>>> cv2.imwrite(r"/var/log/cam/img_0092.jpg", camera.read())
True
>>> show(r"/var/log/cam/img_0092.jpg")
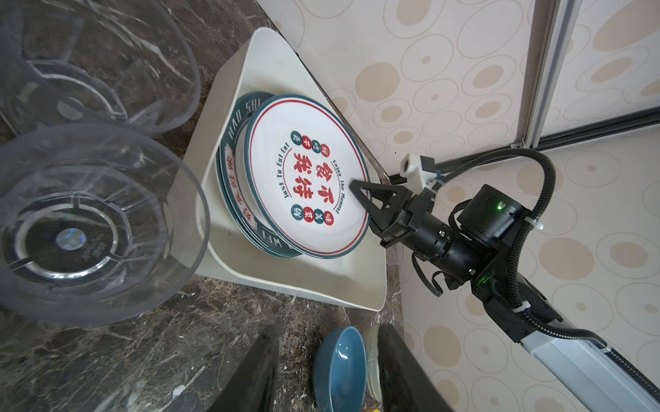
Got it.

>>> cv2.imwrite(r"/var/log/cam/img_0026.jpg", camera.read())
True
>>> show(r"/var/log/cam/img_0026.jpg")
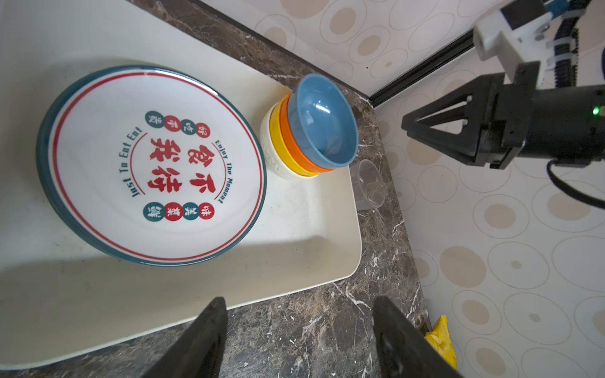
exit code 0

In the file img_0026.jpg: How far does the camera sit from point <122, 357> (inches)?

7.3 inches.

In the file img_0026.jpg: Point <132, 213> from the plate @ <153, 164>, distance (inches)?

2.0 inches.

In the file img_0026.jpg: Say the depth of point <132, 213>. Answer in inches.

7.7 inches.

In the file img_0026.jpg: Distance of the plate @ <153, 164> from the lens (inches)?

8.6 inches.

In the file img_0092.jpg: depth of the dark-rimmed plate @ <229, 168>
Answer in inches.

9.0 inches.

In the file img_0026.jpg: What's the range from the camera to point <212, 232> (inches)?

9.3 inches.

